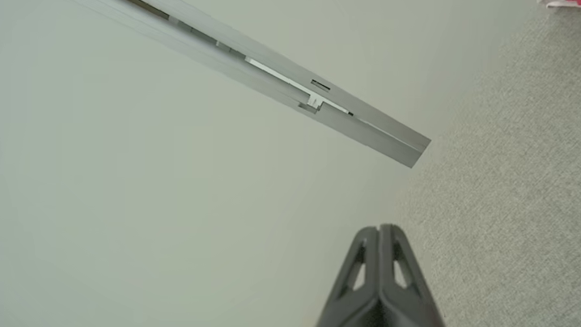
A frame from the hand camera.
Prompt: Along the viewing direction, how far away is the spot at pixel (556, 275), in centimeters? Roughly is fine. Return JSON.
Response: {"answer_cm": 18}

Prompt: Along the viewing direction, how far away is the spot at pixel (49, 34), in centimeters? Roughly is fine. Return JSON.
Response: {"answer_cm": 79}

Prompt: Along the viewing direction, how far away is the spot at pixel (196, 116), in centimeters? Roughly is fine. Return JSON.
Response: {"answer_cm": 82}

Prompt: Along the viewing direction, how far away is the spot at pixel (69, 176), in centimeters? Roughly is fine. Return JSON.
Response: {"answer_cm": 93}

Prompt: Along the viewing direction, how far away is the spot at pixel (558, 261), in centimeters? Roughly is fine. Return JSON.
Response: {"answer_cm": 19}

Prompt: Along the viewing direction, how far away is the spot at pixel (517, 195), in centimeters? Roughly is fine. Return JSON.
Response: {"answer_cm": 24}

